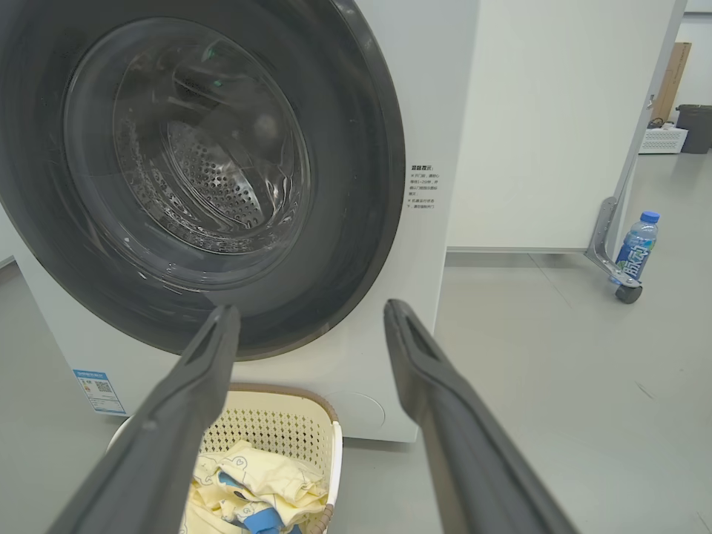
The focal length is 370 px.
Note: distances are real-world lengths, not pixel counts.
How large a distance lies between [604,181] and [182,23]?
1093 millimetres

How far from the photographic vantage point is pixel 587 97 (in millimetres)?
945

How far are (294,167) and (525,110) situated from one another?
78.1cm

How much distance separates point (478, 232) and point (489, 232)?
0.029 m

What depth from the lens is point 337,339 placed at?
1.653ft

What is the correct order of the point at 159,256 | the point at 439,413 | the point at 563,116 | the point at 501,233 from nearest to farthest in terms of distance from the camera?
the point at 439,413 < the point at 159,256 < the point at 563,116 < the point at 501,233

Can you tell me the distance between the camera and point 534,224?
110.3cm

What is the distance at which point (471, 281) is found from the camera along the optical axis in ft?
3.647

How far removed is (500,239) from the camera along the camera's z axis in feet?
3.691

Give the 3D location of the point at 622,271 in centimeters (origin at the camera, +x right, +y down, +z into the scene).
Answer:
(70.2, 1.3, 105.1)

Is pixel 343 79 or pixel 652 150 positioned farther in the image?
pixel 652 150

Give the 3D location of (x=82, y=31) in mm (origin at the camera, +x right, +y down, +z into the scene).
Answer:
(-266, -231, 322)

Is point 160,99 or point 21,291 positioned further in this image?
point 21,291

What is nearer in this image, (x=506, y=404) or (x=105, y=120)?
(x=105, y=120)

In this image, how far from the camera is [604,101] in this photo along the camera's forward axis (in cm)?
95.1

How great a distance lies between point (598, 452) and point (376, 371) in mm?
417

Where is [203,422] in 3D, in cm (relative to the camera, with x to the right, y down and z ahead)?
(-3.4, 3.5, 7.9)

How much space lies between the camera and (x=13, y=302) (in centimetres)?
97.0

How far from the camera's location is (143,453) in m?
0.060

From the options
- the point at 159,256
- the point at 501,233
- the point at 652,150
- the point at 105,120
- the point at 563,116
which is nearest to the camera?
the point at 105,120

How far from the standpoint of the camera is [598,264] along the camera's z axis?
1.106 m

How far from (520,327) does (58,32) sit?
0.987 metres

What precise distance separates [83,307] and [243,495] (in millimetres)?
331
